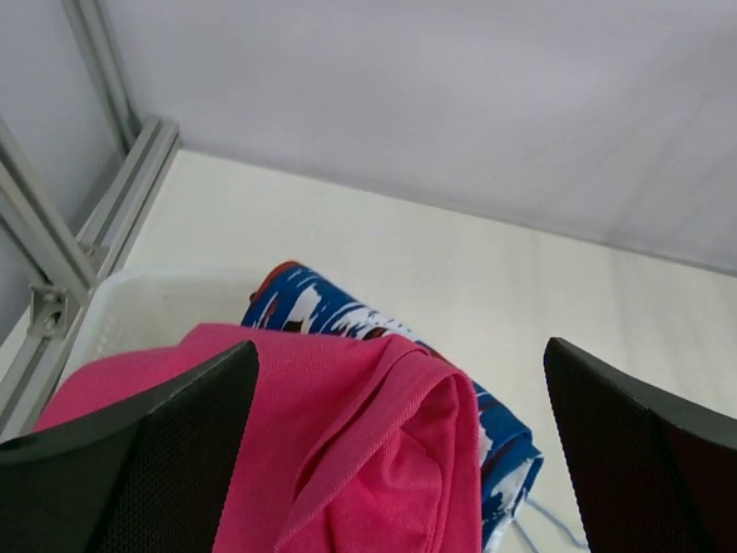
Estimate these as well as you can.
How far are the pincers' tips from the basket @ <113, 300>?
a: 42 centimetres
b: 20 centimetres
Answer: a
